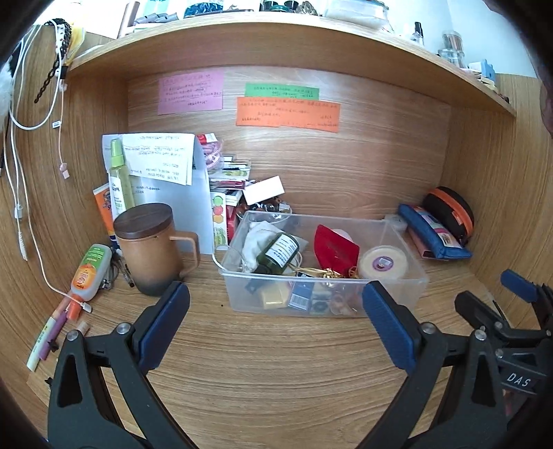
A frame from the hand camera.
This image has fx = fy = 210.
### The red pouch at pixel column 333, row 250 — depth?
Roughly 28.1 centimetres.

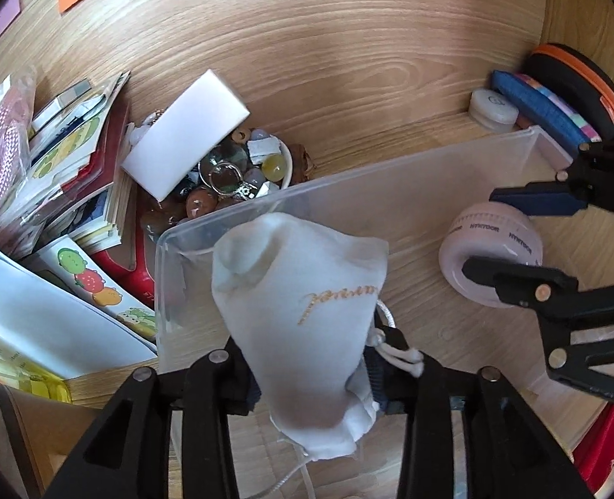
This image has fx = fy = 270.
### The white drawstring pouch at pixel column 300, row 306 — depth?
Roughly 7.9 centimetres.

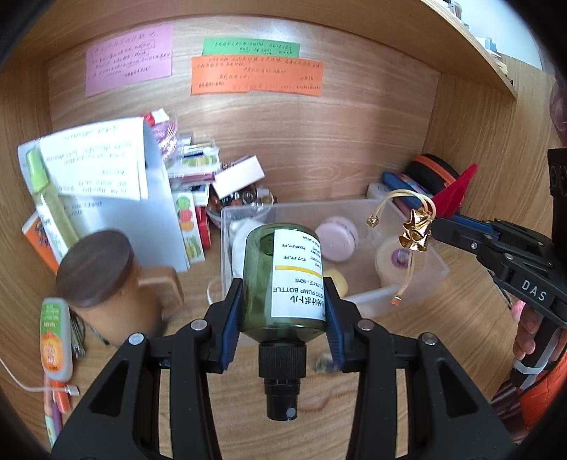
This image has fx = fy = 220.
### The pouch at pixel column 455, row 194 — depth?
Roughly 13.2 centimetres.

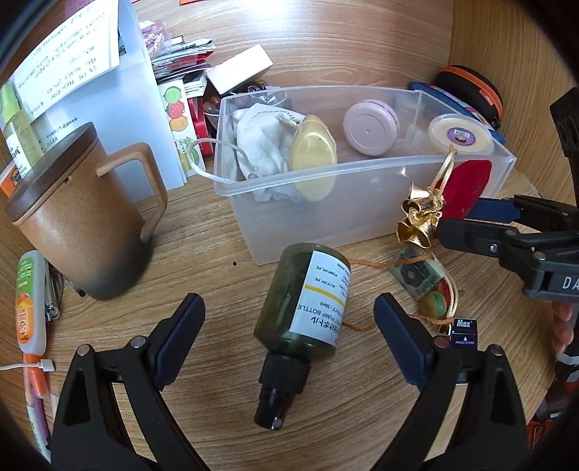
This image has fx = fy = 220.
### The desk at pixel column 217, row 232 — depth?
Roughly 17.5 centimetres.

